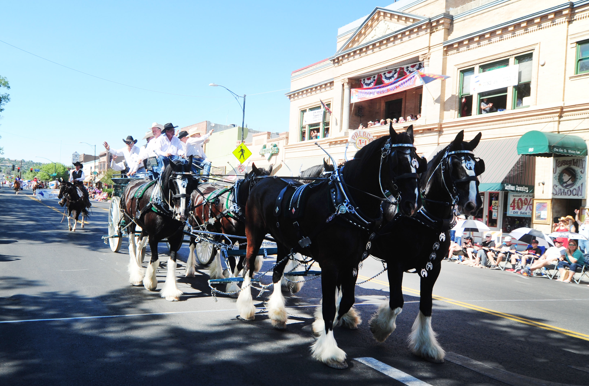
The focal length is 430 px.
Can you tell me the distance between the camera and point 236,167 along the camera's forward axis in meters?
33.0

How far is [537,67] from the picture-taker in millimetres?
17828

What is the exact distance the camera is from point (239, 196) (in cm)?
749

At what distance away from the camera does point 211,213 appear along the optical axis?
8.18 m

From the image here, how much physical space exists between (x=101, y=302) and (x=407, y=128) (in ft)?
17.2

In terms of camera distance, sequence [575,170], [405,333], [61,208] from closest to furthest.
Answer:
[405,333]
[575,170]
[61,208]

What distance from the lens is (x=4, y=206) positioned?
1158 inches

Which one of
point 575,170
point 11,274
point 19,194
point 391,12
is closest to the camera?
point 11,274

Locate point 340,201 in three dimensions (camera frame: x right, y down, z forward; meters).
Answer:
(0.50, 0.10, 4.64)

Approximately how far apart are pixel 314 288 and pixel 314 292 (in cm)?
38

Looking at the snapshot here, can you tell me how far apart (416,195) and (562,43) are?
17.0 metres

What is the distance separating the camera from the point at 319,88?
30.0 m

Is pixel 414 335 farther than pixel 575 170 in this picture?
No

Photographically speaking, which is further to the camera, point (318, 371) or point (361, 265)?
point (361, 265)

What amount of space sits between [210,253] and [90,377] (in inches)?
236

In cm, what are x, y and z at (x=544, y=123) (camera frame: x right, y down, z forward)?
(1023, -283, 1742)

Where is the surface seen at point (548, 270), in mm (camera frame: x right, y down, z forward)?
(7896, 2403, 13211)

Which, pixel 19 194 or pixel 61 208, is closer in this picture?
pixel 61 208

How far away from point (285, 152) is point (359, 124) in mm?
7500

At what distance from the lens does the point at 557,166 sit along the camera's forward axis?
1694cm

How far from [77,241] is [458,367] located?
12513mm

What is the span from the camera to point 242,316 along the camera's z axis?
6.02 meters

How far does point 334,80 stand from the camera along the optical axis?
28172 millimetres
